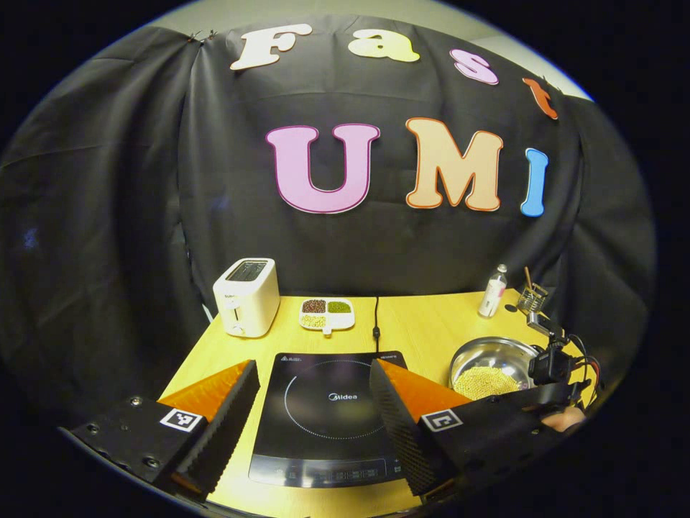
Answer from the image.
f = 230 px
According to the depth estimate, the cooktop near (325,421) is 27.2 centimeters from the camera.
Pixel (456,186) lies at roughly 57.3 centimeters from the camera.
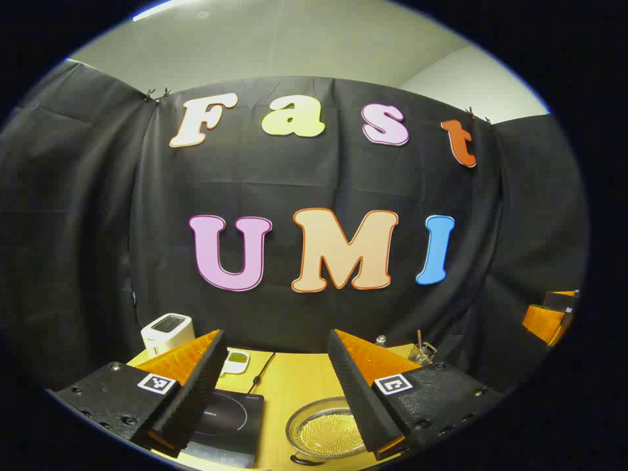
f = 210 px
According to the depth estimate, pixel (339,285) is 65.2 centimeters from the camera.
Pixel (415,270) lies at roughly 67.5 centimeters from the camera.
